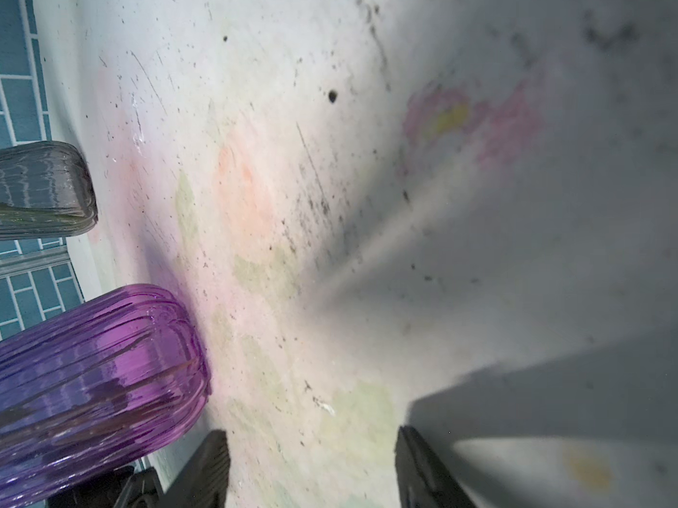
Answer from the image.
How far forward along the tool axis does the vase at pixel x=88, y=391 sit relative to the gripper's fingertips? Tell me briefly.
About 0.074 meters along the axis.
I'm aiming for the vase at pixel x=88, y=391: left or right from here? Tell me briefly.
Left, I think.
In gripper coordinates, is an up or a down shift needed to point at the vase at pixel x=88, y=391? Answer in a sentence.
It's down in the gripper's frame.
